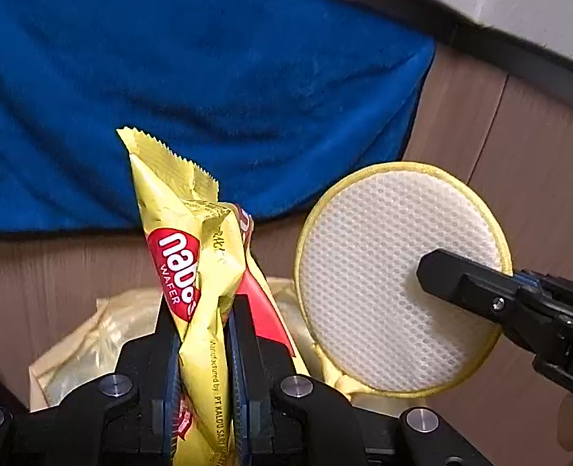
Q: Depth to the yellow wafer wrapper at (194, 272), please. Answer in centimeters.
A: The camera sees the yellow wafer wrapper at (194, 272) at a depth of 10.0 cm.
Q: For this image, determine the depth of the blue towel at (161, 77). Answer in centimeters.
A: From the look of it, the blue towel at (161, 77) is 20.1 cm from the camera.
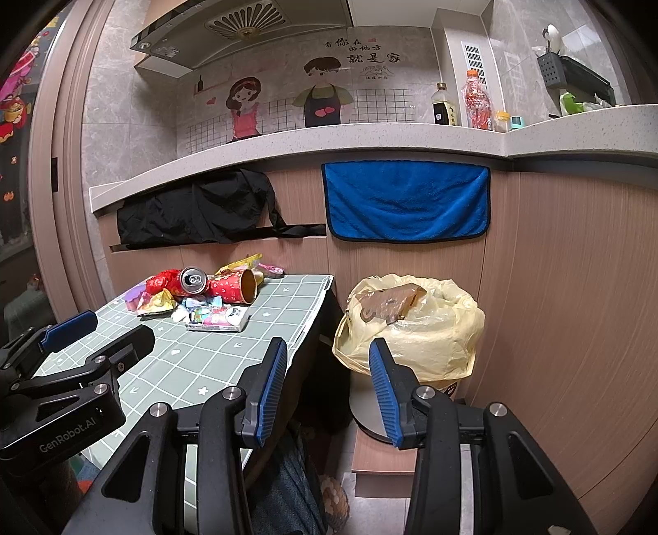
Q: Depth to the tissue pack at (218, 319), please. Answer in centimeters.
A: The camera sees the tissue pack at (218, 319) at a depth of 38.9 cm.
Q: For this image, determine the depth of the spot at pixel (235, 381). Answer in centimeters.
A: From the look of it, the spot at pixel (235, 381) is 28.4 cm from the camera.
